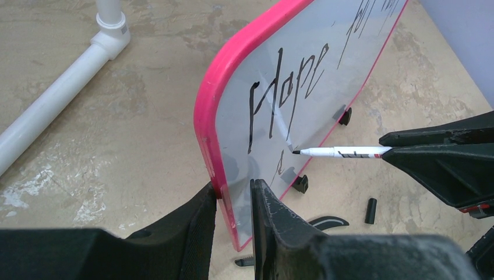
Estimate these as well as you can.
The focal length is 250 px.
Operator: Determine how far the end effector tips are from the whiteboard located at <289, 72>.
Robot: 0.069 meters
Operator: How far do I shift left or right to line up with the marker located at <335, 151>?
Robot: 0.082 meters to the right
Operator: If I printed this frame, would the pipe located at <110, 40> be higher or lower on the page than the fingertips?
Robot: Higher
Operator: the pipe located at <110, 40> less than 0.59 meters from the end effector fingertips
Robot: Yes
